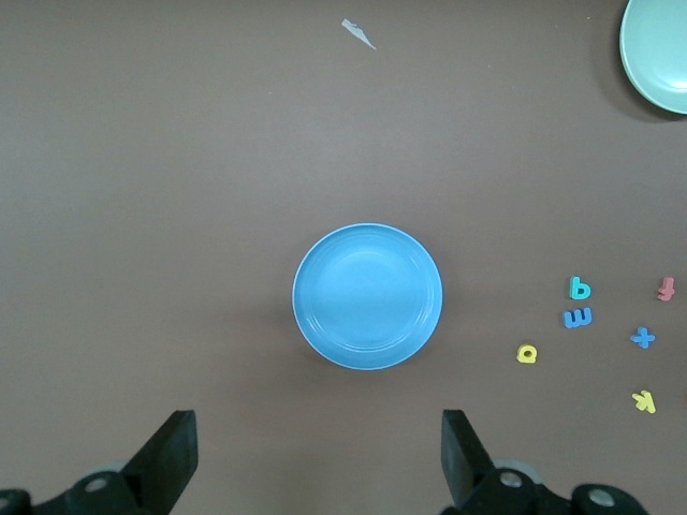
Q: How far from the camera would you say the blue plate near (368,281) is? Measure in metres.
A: 0.565 m
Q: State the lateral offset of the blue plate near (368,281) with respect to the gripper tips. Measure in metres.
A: 0.039 m to the right
